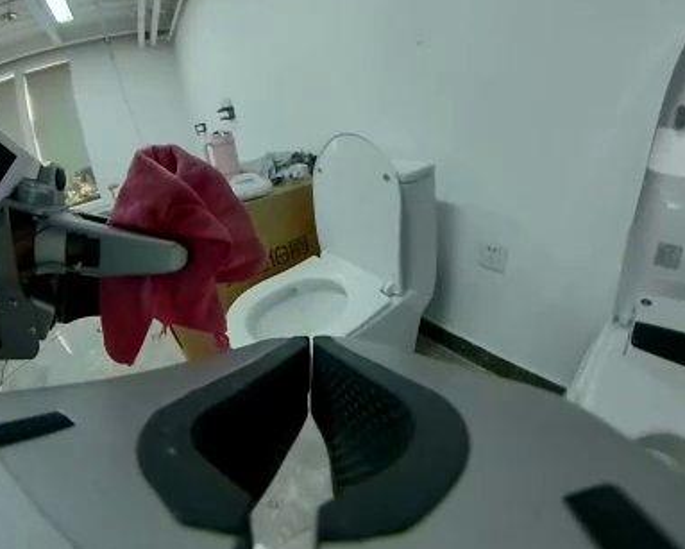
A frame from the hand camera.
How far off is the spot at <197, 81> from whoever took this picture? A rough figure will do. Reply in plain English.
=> Approximately 2.08 m.
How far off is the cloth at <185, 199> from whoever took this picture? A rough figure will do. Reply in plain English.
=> Approximately 0.16 m.
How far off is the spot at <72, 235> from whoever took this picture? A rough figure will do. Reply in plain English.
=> Approximately 0.12 m.
